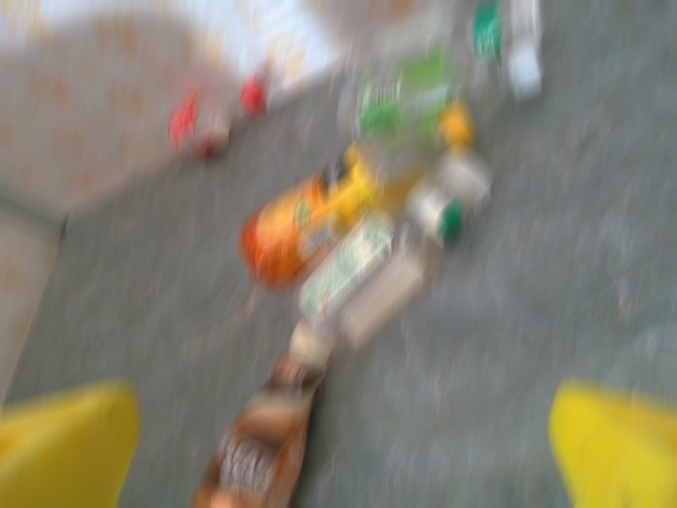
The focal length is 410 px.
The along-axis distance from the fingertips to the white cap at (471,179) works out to 20.1 centimeters.
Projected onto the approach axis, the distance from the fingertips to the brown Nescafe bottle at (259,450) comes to 11.1 centimeters.
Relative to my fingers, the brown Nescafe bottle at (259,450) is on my left.
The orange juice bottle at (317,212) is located 23.6 centimeters from the end effector's fingertips.
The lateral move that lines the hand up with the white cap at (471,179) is 8.6 centimeters right.
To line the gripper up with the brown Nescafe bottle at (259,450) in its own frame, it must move 15.6 centimeters down.
